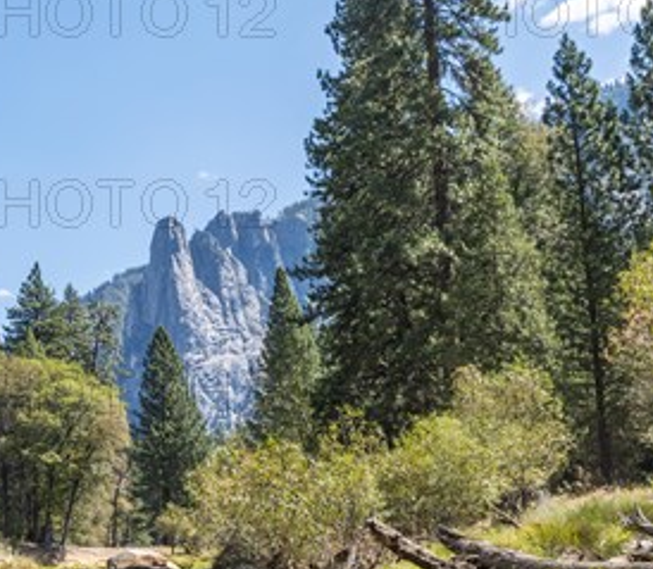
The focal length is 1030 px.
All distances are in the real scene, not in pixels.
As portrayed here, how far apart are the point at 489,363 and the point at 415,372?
9.86 ft

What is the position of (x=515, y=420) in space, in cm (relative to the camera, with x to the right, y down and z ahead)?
(595, 430, 3455)

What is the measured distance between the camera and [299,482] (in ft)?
98.8

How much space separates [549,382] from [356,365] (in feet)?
26.8

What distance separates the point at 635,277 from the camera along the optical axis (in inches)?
901

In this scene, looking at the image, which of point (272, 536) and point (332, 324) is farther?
point (332, 324)

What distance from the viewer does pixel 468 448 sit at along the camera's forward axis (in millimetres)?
29797

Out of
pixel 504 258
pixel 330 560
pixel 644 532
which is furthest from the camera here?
pixel 504 258

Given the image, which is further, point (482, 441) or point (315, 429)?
point (315, 429)

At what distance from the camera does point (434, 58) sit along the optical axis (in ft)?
134

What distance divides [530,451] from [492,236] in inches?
387

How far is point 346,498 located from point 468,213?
1538 centimetres

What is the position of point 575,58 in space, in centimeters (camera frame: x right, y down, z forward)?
(1412, -1305, 6117)

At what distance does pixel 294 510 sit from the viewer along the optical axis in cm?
2977

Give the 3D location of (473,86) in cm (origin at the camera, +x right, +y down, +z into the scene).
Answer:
(562, -771, 4092)

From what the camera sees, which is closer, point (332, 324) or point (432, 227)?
point (432, 227)

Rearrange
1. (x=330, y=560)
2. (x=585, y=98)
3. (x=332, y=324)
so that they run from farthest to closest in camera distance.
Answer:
(x=585, y=98) > (x=332, y=324) > (x=330, y=560)

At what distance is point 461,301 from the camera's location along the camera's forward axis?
129 feet

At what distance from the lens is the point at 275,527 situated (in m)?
31.1

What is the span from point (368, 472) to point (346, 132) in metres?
24.8

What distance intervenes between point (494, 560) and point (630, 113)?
47.0 metres

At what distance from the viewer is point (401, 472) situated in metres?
30.1

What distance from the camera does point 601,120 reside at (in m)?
60.6
